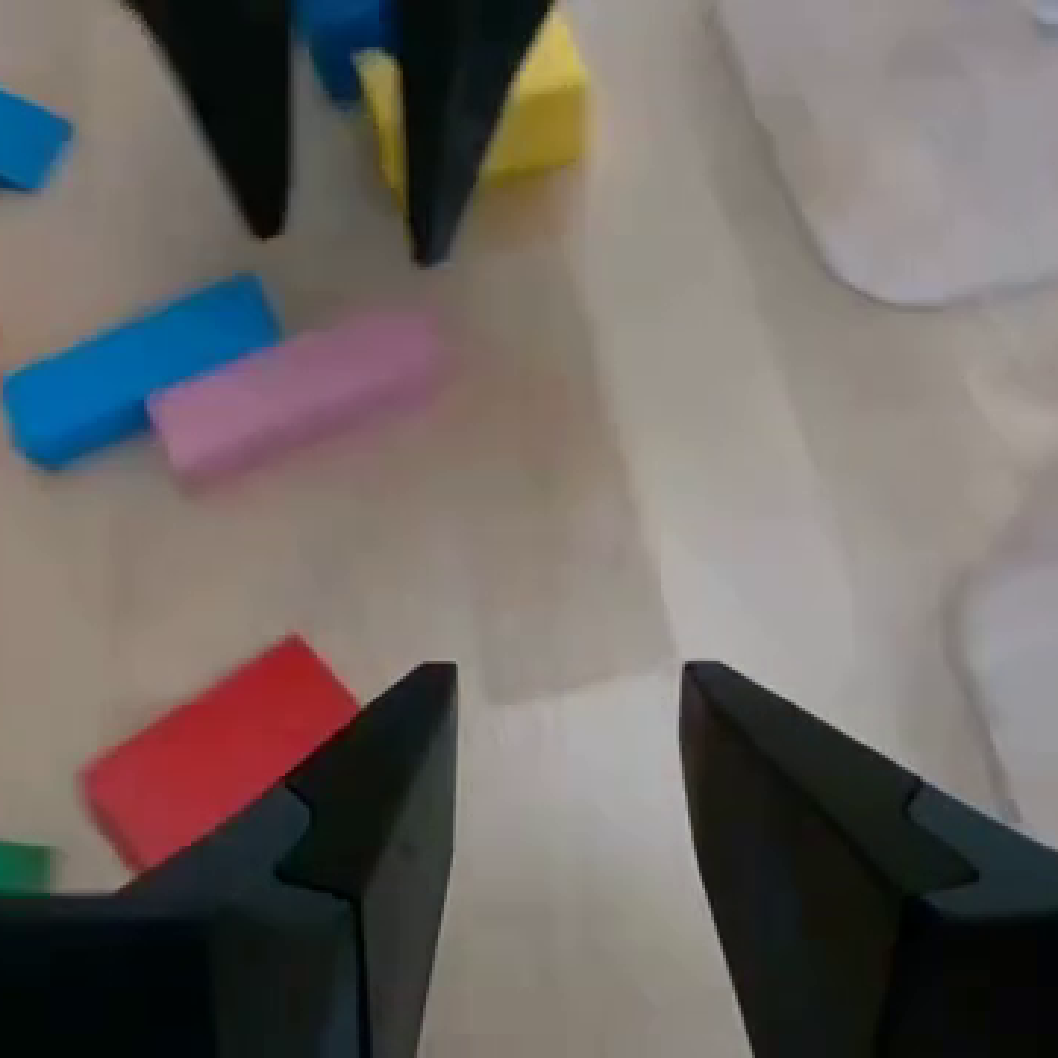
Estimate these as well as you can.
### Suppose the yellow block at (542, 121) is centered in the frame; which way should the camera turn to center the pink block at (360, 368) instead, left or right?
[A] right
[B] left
B

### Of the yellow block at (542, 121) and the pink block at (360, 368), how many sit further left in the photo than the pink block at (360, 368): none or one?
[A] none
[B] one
A

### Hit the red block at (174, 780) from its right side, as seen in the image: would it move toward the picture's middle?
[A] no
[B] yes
A

